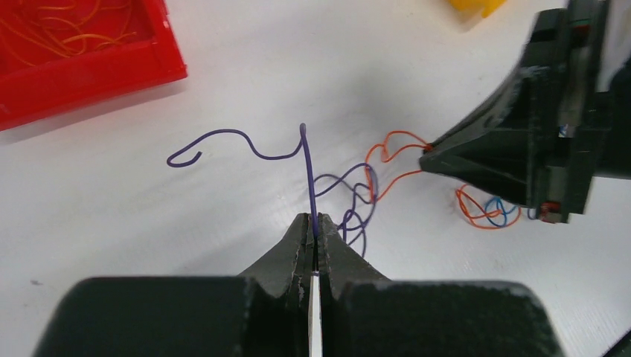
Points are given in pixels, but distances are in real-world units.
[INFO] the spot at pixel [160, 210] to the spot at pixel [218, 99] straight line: 9.3 centimetres.
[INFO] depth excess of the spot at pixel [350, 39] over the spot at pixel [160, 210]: 6.3 centimetres.
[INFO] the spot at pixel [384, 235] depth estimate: 25.8 centimetres.
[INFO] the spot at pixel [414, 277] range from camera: 25.7 centimetres.
